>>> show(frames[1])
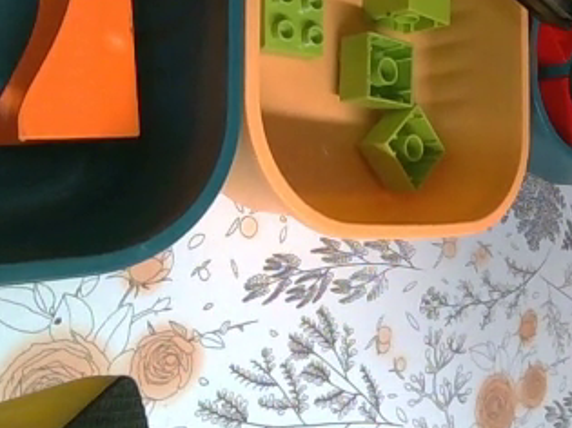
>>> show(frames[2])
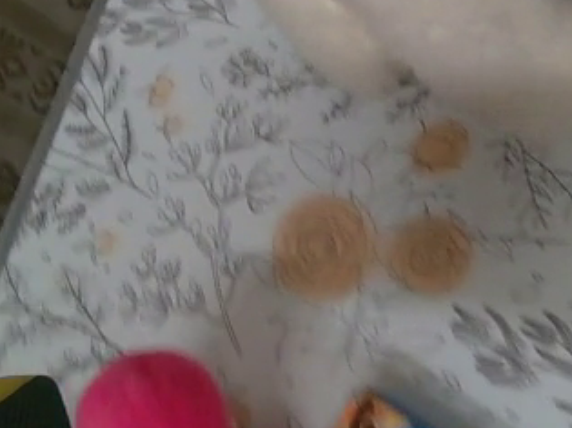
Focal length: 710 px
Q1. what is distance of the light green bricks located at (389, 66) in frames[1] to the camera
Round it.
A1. 13 in, roughly.

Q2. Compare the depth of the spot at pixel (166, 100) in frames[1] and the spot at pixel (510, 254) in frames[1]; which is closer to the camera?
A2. It's the spot at pixel (166, 100) in frames[1].

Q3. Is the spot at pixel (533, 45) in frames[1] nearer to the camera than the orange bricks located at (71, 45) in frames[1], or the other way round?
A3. That would be the orange bricks located at (71, 45) in frames[1].

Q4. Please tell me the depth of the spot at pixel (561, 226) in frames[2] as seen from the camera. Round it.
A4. Approximately 9 in.

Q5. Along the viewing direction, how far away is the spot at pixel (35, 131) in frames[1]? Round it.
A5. The camera is 9 in from the spot at pixel (35, 131) in frames[1].

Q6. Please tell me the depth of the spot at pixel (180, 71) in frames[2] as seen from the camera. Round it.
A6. Somewhere near 12 in.

